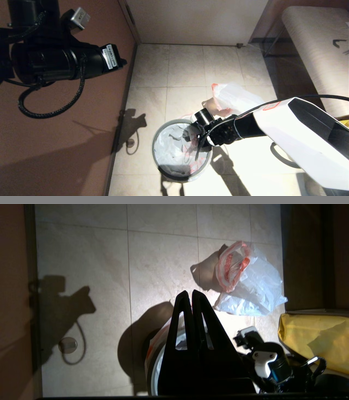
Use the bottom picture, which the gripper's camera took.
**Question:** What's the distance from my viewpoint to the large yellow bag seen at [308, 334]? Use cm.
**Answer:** 82.5cm

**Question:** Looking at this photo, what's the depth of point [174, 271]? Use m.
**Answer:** 0.775m

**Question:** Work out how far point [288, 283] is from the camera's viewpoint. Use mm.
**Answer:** 969mm

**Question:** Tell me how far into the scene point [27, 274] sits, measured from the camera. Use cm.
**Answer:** 56.2cm

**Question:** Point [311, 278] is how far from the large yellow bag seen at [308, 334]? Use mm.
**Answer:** 398mm

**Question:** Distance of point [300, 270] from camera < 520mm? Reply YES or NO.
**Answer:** NO

